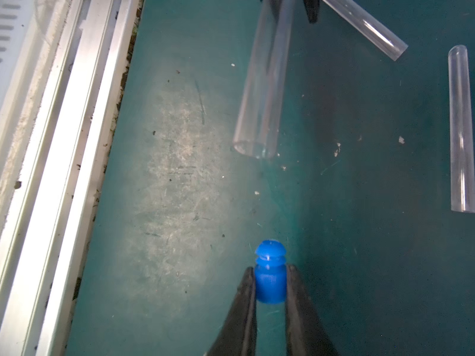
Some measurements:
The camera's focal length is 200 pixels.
<question>To nest the blue stopper onto the tube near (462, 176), which horizontal direction must the blue stopper move as the camera sees it: left or right?
A. right
B. left</question>
<answer>A.</answer>
<question>From the camera's perspective, is 'to the right of the tube' a wrong description of where the blue stopper is?
A. no
B. yes</question>
<answer>B.</answer>
<question>Would the camera flash's light be weaker by the time it reached the blue stopper than at the tube?
A. no
B. yes</question>
<answer>A.</answer>
